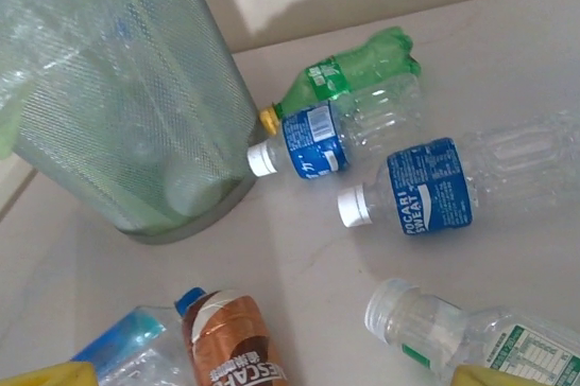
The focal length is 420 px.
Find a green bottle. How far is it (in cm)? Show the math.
Pixel: (381, 58)
Edge pixels: (265, 108), (411, 47)
Span in pixels = sqrt((411 - 265)**2 + (108 - 47)**2) = 158 px
Actual span ~ 14.9 cm
Depth = focal length * actual span / span in pixels = 420 * 14.9 / 158 = 39.6 cm
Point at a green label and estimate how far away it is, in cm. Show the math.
Pixel: (325, 74)
Edge pixels: (312, 86), (342, 73)
Span in pixels = sqrt((342 - 312)**2 + (86 - 73)**2) = 33 px
Actual span ~ 3.0 cm
Depth = focal length * actual span / span in pixels = 420 * 3.0 / 33 = 38.2 cm
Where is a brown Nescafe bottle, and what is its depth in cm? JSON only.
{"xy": [240, 374], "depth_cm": 25.7}
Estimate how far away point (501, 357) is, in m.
0.200
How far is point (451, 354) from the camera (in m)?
0.220
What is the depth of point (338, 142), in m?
0.356
